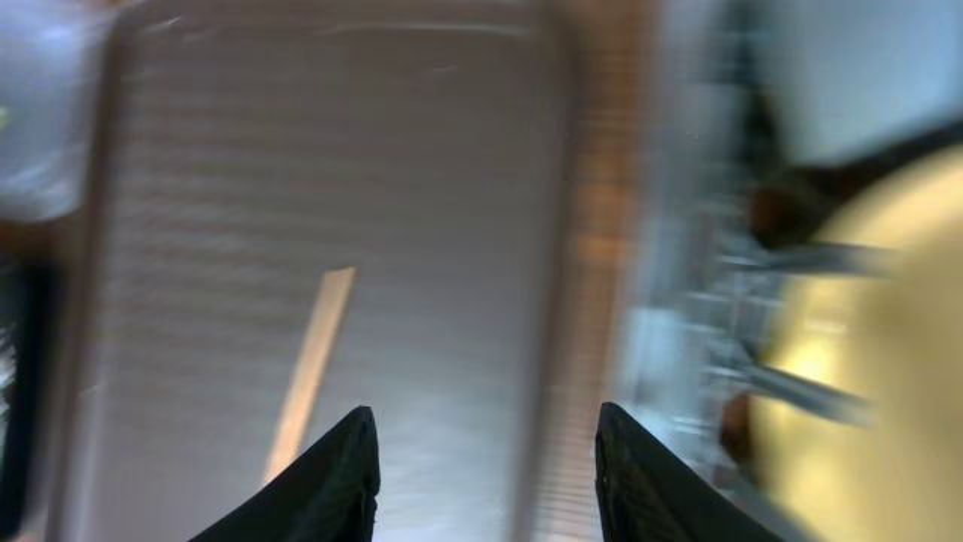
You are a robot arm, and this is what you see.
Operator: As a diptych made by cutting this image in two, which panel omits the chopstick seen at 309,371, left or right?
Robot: Right
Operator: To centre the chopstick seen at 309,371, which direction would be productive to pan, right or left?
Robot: Left
